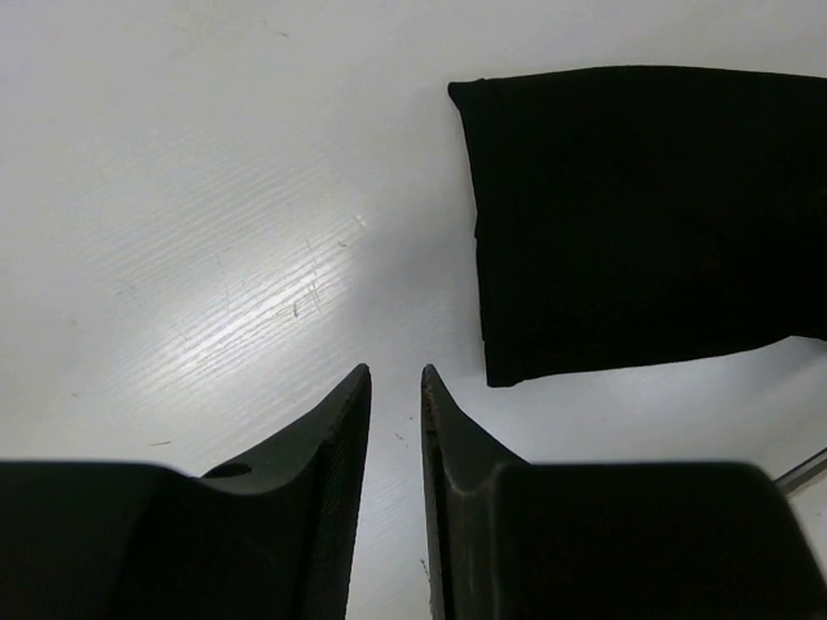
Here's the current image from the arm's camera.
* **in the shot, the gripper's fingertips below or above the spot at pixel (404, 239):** below
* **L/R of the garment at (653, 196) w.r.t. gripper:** right
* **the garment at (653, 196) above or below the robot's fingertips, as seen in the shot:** above
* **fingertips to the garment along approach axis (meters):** 0.18
